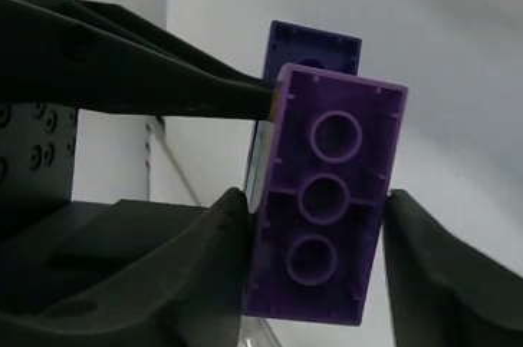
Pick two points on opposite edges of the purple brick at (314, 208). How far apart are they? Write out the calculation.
Physical size ≈ 6.1 cm
Edges: (292, 319), (342, 73)
Apparent size = √((342 - 292)² + (319 - 73)²) = 251 px
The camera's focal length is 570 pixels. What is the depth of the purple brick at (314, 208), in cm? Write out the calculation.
Distance = focal length · physical size / apparent size = 570 · 6.1 / 251 = 13.9 cm
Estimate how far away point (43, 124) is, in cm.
16.2
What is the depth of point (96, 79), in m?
0.124
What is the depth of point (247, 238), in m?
0.136
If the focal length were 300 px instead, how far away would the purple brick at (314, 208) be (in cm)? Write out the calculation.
Distance = focal length · physical size / apparent size = 300 · 6.1 / 251 = 7.3 cm
